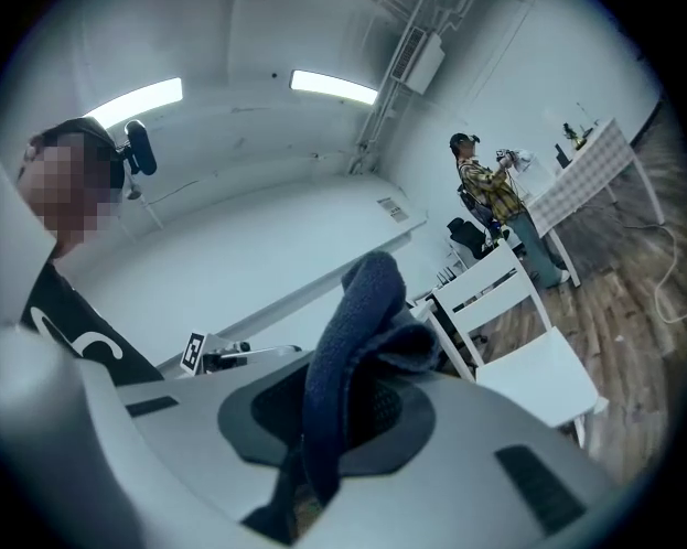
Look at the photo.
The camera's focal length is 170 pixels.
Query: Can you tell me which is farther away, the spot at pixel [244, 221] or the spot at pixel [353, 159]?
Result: The spot at pixel [353, 159]
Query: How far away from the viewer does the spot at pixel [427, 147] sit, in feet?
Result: 7.5 ft
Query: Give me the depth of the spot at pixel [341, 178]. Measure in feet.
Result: 8.9 ft
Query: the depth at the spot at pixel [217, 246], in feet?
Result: 4.9 ft
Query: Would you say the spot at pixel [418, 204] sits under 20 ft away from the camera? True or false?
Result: True
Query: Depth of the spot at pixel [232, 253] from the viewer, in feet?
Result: 5.0 ft
